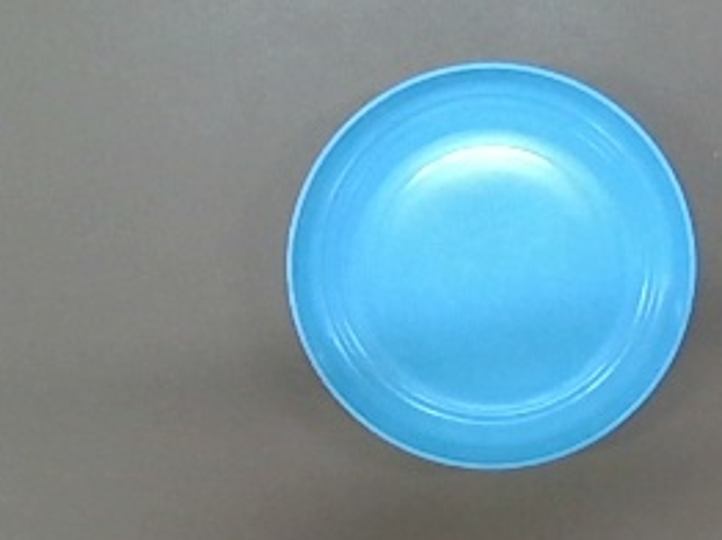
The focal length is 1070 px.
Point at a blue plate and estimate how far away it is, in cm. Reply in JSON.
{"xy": [494, 257], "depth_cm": 53.3}
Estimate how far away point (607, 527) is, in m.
0.57
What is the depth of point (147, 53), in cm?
51.3
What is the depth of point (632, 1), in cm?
50.8
